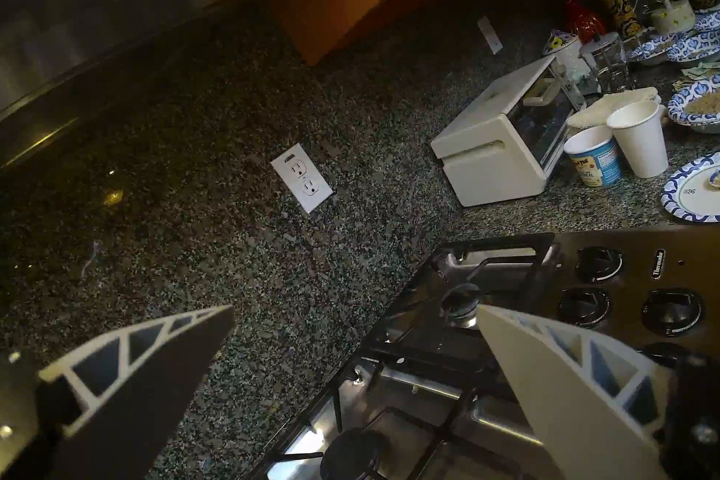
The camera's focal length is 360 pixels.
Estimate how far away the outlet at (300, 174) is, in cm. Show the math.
True span ~ 11.1 cm
Opposite edges: (284, 152), (320, 203)
Apparent span = sqrt((320 - 284)**2 + (203 - 152)**2) = 62 px
Distance from the camera = focal length * true span / apparent span = 360 * 11.1 / 62 = 64.5 cm
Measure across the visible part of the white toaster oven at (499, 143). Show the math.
True span ~ 34.0 cm
Opposite edges: (444, 170), (575, 108)
Apparent span = sqrt((575 - 444)**2 + (170 - 108)**2) = 145 px
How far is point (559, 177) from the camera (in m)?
0.708
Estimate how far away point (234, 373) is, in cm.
53.9
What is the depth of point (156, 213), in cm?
50.5
